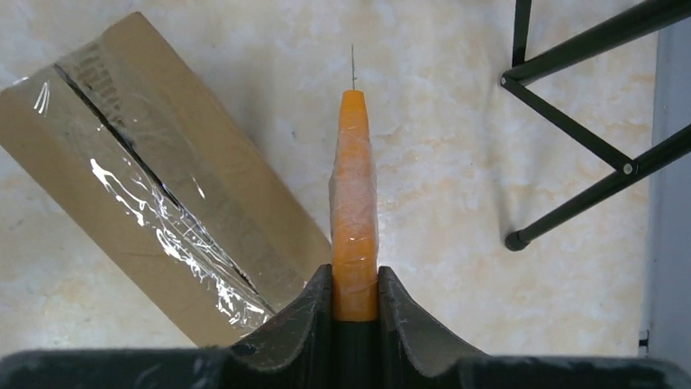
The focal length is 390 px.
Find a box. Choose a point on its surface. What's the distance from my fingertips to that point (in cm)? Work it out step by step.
Where the fingertips would meet: at (358, 273), depth ≈ 14.9 cm
Box: at (114, 126), depth ≈ 19.5 cm
Forward = object depth - fingertip depth = 19.5 - 14.9 = 4.6 cm
Right of the fingertips ≈ -12.4 cm
Down from the fingertips ≈ -6.7 cm
Distance = √(forward² + right² + down²) = √(4.6² + (-12.4)² + (-6.7)²) = 14.8 cm
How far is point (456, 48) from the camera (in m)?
0.360
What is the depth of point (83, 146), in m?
0.193
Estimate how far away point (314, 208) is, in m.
0.346
